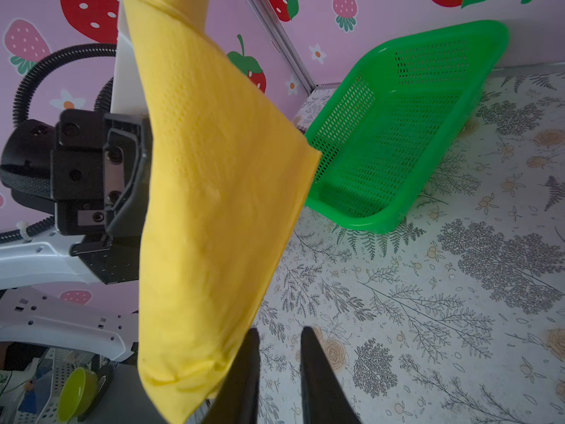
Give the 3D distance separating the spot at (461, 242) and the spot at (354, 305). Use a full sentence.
The spot at (461, 242) and the spot at (354, 305) are 17 cm apart.

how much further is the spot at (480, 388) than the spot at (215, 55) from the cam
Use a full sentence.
Along the viewing axis, the spot at (480, 388) lies beyond the spot at (215, 55) by 18 cm.

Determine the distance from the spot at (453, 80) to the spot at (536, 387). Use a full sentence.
The vector from the spot at (453, 80) to the spot at (536, 387) has a length of 44 cm.

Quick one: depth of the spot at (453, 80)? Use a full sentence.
The spot at (453, 80) is at a depth of 44 cm.

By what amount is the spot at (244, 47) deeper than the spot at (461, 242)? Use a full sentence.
The difference in camera distance, the spot at (244, 47) minus the spot at (461, 242), is 36 cm.

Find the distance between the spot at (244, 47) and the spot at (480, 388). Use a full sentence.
The distance of the spot at (244, 47) from the spot at (480, 388) is about 83 cm.

